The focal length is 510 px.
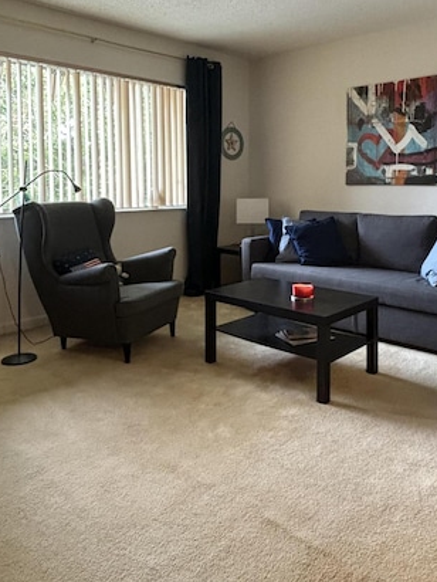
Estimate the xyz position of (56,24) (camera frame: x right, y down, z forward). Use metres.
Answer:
(-1.30, -2.15, 3.91)

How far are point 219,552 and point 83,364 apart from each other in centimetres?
196

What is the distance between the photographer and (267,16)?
12.8ft

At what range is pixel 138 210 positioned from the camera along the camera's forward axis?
189 inches

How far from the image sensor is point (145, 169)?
15.8 ft

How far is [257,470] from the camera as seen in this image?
218 centimetres

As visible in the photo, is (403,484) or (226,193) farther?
(226,193)

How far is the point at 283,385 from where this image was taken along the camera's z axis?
299 centimetres

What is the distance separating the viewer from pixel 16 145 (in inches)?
157

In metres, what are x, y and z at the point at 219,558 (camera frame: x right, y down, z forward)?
(0.02, 0.80, 1.74)

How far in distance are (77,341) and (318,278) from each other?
187 cm

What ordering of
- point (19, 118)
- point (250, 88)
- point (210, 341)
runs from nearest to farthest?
point (210, 341)
point (19, 118)
point (250, 88)

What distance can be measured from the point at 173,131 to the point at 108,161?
0.80 metres

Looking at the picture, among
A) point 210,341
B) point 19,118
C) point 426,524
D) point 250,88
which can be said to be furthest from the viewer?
point 250,88

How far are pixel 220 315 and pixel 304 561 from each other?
285cm

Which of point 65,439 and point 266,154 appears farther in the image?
point 266,154

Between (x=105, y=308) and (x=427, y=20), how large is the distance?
355 centimetres

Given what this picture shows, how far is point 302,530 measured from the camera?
1.83 m

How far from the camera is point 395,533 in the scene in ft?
5.87

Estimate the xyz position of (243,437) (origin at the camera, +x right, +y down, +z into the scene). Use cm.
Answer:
(13, 64, 244)

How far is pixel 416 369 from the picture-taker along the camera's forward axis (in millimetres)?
3120

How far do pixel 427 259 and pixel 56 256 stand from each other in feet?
8.88

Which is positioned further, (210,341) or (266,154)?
(266,154)
